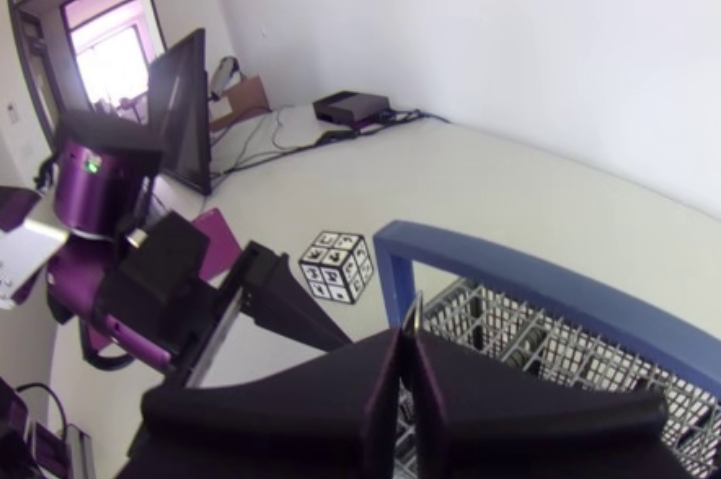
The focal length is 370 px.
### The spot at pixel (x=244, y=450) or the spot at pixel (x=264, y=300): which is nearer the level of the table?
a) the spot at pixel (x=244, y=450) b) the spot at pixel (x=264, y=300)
b

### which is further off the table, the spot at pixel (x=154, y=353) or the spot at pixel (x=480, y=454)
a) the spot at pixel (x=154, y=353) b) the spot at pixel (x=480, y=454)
b

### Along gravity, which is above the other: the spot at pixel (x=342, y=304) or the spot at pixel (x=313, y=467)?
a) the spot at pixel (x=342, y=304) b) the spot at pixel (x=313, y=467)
b

